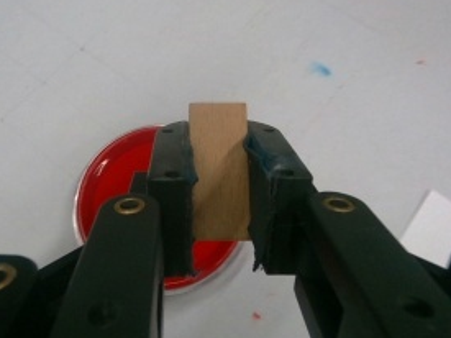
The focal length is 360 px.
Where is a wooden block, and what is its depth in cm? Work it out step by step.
Location: (217, 118)
Opposite edges: (217, 103), (221, 237)
Span in the image = sqrt((221 - 217)^2 + (237 - 103)^2) = 134 px
Real span: about 3.8 cm
Depth = focal length * real span / span in the image = 360 * 3.8 / 134 = 10.2 cm
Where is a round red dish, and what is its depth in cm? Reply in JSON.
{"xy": [123, 159], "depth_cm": 16.6}
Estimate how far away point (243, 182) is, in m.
0.101
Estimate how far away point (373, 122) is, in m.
0.193
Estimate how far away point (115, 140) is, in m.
0.167
